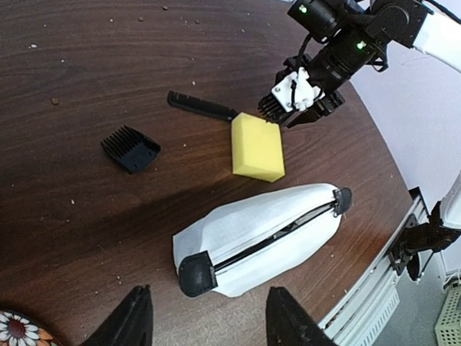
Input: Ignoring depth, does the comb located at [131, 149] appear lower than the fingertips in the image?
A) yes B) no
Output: B)
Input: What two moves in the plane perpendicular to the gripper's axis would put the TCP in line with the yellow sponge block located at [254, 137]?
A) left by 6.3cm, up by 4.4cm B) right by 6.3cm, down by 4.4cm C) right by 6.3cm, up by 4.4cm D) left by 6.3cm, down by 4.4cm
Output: B)
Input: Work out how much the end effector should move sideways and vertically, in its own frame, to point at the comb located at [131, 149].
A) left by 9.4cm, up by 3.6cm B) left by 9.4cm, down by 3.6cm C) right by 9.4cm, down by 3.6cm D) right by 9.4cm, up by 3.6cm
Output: B)
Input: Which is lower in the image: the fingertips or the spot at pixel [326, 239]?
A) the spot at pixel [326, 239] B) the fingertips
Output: B)
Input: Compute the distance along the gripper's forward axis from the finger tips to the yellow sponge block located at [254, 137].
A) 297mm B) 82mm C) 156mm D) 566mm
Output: A)
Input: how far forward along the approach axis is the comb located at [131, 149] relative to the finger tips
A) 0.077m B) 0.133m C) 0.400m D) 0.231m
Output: D)
